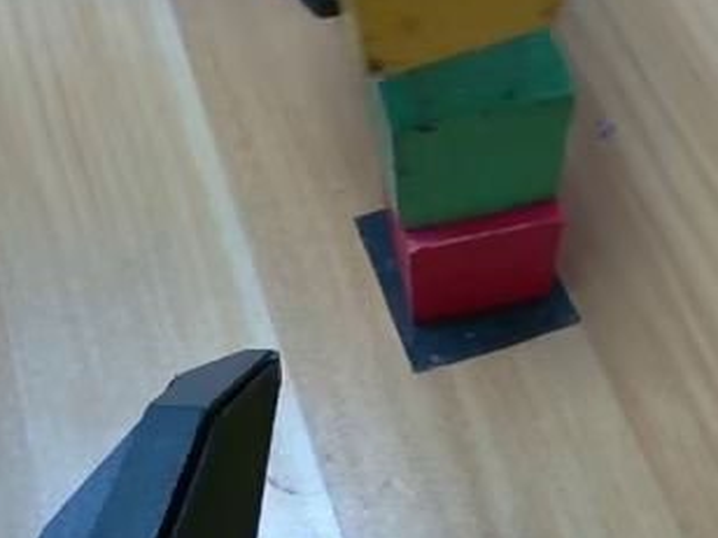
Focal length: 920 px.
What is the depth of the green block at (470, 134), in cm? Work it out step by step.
True span ≈ 4.3 cm
Opposite edges: (383, 158), (572, 107)
Span in the image = √((572 − 383)² + (158 − 107)²) = 196 px
Distance from the camera = focal length × true span / span in the image = 920 × 4.3 / 196 = 20.2 cm
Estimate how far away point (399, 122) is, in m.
0.193
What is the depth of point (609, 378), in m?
0.252
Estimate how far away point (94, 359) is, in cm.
25.2
